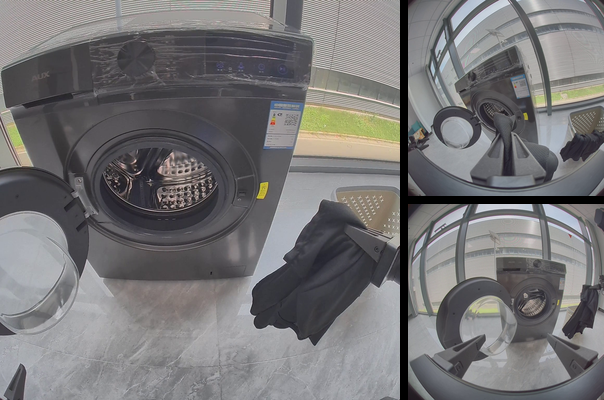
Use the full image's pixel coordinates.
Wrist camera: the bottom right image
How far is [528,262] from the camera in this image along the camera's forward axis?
1.310 feet

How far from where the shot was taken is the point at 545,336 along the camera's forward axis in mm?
645

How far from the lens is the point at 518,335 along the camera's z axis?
2.059 feet

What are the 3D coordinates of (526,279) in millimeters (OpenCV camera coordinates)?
(144, -159, 448)

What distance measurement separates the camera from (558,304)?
49.9 cm

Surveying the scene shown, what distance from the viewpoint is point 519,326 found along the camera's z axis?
23.05 inches

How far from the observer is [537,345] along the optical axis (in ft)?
1.947

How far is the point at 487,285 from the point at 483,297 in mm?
55

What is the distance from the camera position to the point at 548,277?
1.394 ft

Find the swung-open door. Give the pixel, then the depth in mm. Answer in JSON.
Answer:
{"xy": [469, 311], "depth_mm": 236}

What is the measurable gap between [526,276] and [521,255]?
780 millimetres

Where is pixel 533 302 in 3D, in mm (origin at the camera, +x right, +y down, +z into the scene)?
(241, 4, 547)

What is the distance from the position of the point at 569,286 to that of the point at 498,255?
157.4 centimetres

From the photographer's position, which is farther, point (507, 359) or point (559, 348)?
point (507, 359)

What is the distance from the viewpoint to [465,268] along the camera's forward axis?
102.8 centimetres

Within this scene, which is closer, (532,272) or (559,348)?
(559,348)

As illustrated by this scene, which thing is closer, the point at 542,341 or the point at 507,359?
the point at 507,359

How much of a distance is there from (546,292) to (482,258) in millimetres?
1108
